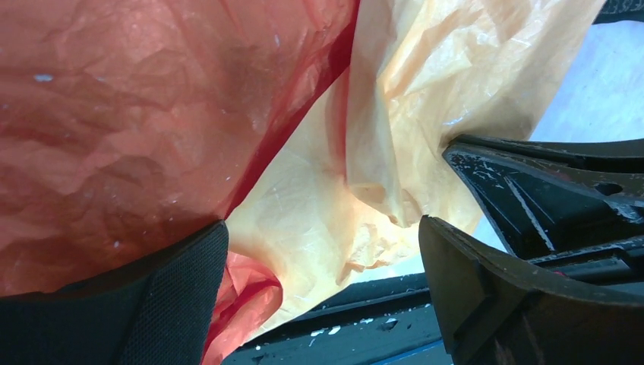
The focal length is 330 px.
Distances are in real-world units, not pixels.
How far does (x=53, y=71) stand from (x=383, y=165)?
12.3 cm

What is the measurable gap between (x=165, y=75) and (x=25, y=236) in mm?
74

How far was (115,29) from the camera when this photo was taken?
101 mm

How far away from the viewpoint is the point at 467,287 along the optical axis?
10.0 cm

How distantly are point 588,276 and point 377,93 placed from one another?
0.474ft

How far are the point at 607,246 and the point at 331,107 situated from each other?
0.493 feet

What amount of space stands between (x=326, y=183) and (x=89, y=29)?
11.3 cm

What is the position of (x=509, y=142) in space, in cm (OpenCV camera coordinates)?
(10.5, -2.3, 18.8)

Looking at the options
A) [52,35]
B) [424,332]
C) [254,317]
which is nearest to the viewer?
[52,35]

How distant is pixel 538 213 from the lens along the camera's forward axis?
7.22 inches

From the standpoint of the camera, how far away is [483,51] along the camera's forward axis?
15.8cm

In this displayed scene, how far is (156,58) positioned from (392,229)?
172 mm

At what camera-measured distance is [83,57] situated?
100mm

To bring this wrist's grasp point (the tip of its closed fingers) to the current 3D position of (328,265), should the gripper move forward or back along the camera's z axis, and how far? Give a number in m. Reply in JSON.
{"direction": "forward", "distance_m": 0.048}

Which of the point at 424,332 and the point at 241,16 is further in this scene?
the point at 424,332

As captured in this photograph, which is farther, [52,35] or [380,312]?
[380,312]

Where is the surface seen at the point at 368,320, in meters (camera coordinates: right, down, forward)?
(0.035, 0.116, 0.275)

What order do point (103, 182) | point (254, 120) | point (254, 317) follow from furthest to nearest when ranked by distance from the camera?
point (254, 317), point (254, 120), point (103, 182)

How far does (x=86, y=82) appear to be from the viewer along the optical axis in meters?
0.103

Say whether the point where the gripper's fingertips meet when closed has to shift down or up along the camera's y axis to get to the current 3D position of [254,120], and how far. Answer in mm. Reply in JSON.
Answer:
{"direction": "up", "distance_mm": 45}

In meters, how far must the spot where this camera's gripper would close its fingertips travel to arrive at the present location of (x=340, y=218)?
0.042

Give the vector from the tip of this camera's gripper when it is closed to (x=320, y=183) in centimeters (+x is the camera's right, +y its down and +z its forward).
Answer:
(-0.3, -1.9, 2.1)

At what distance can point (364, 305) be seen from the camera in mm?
277

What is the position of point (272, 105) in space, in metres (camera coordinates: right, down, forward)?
(-0.023, -0.032, 0.138)

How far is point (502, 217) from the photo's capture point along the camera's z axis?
0.657 ft

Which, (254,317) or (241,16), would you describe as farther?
(254,317)

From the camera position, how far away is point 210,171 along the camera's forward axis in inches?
5.31
